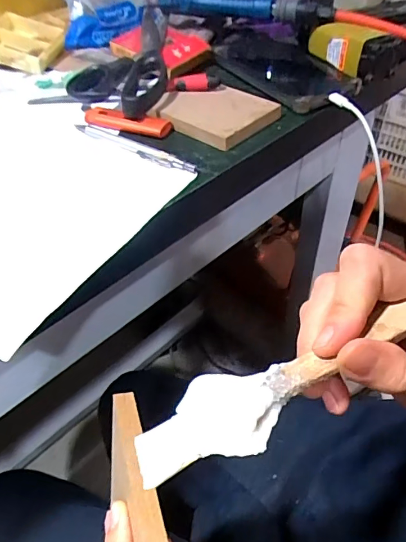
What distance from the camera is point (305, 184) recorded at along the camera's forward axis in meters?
0.530

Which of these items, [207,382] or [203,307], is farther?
[203,307]

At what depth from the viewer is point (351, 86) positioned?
1.436ft

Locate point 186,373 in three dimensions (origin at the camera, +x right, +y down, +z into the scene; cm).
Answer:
(-4.1, 26.5, 110.0)

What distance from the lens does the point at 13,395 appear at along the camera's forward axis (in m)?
0.348

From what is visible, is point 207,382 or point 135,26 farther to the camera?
point 135,26

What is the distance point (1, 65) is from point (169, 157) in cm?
28.5

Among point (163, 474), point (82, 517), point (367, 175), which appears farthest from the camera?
point (367, 175)

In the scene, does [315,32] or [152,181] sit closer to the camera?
[152,181]

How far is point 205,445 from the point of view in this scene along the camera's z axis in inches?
6.77

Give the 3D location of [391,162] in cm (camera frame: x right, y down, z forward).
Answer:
(57.2, -32.7, 135.3)

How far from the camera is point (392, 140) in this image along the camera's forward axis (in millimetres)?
1333

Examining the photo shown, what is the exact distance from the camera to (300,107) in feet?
1.377

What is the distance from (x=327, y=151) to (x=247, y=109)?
15.3 centimetres

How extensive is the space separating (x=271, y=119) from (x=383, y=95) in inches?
6.65

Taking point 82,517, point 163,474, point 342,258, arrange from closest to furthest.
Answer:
point 163,474 → point 342,258 → point 82,517

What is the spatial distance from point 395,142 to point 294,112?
105.5 centimetres

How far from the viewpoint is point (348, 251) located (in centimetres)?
19.3

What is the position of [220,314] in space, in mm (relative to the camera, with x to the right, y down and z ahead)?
(40, 99, 981)

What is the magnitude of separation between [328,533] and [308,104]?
0.375m

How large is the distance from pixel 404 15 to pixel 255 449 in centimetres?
60.1

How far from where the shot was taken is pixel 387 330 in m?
0.187

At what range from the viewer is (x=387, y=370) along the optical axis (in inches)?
6.84
